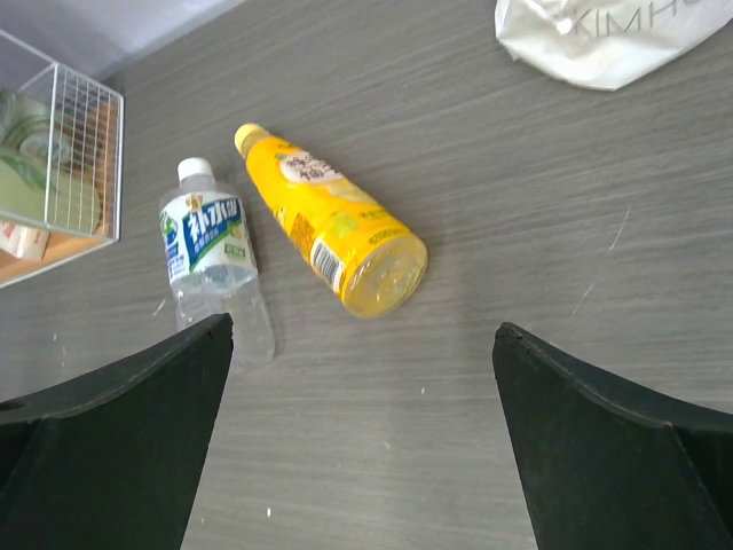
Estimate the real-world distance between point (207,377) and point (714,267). Measured in 3D, the distance from point (207,377) to point (714,267) is 26.8 cm.
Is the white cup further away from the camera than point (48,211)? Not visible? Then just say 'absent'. absent
